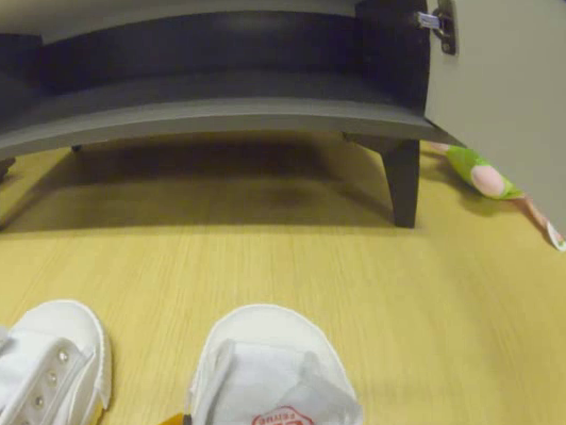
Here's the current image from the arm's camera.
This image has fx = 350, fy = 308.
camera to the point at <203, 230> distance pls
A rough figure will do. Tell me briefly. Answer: Close to 31 centimetres.
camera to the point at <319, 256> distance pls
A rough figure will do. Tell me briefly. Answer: Close to 29 centimetres.
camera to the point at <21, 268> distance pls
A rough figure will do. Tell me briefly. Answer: Close to 25 centimetres.
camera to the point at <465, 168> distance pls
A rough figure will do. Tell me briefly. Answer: Close to 41 centimetres.
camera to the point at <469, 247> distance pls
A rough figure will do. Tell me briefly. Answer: Close to 32 centimetres.
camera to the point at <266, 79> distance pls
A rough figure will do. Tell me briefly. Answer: Close to 38 centimetres.
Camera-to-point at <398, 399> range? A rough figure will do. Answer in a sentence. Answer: Its depth is about 17 centimetres.
